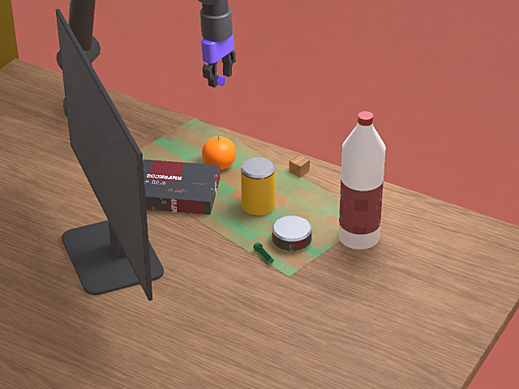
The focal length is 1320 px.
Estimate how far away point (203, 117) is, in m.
4.693
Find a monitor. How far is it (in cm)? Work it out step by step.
Location: (109, 181)
Edges: (71, 31), (119, 288)
Size in pixels = sqrt((119 - 71)^2 + (288 - 31)^2) = 261 px
True size: about 52.8 cm
Depth = focal length * true size / size in pixels = 1320 * 52.8 / 261 = 267.0 cm
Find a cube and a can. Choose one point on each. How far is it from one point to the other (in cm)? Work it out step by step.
Cube: at (299, 165), depth: about 297.6 cm
Can: at (258, 185), depth: about 283.0 cm
Gap across the image: about 10.4 cm
Depth gap = 297.6 - 283.0 = 14.6 cm
Straight-line distance = sqrt(gap across the image^2 + depth gap^2) = sqrt(10.4^2 + 14.6^2) = 17.9 cm
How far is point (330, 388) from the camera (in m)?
2.470
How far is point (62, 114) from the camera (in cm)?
320.5
